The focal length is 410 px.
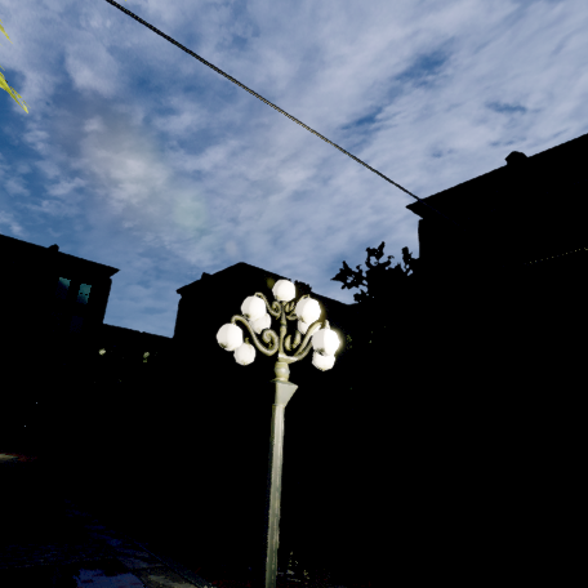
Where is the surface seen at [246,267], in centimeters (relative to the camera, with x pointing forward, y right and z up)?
(3415, -431, 239)

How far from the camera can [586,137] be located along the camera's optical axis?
61.0 ft

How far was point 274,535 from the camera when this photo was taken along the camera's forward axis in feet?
12.2

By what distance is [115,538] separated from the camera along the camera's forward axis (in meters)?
7.99

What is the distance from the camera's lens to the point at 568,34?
7767 centimetres

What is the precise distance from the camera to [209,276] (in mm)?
37240

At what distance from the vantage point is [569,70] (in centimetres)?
7898

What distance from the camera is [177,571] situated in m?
6.60

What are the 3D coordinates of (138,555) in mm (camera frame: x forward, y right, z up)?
(7183, -2766, -4466)

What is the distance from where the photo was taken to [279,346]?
14.0 feet

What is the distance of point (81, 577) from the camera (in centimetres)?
600
